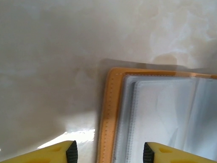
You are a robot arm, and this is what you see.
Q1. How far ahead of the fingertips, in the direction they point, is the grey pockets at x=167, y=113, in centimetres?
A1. About 4.2 cm.

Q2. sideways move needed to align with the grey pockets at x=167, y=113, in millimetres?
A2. Right 45 mm.

